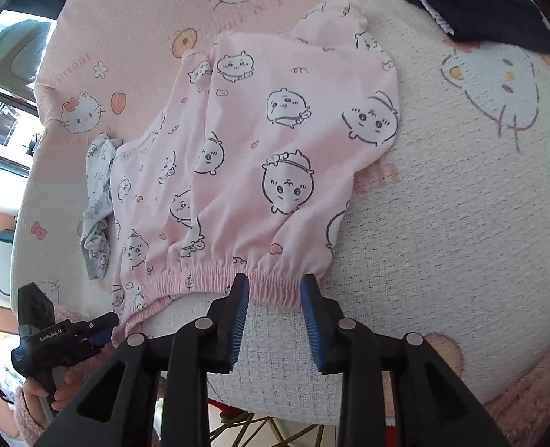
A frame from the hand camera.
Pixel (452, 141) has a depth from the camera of 9.9 cm.
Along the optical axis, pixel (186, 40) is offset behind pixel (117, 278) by 6.1 cm.
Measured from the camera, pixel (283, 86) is 15.6 cm away.
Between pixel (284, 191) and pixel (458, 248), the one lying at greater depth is pixel (284, 191).
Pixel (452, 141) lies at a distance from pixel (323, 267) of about 11.0 cm.
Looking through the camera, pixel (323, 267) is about 12.5 cm away.
